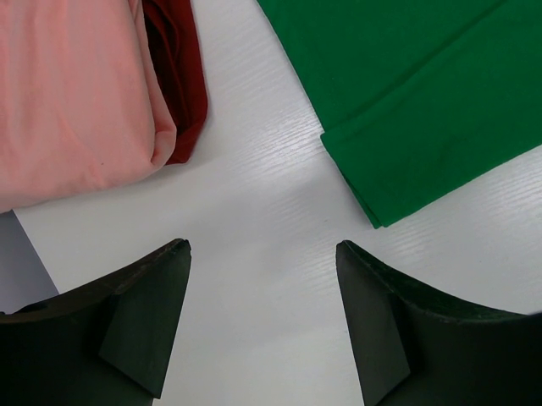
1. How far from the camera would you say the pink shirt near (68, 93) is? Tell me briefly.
Roughly 0.218 metres.
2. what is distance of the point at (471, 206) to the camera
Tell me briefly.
That's 0.218 metres.
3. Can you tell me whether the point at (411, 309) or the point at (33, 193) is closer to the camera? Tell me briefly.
It's the point at (411, 309).
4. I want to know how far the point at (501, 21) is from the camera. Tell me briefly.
About 0.192 metres from the camera.
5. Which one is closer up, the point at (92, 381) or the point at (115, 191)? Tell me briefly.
The point at (92, 381) is the nearer one.
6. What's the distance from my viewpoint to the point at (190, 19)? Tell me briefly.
0.236 metres from the camera.
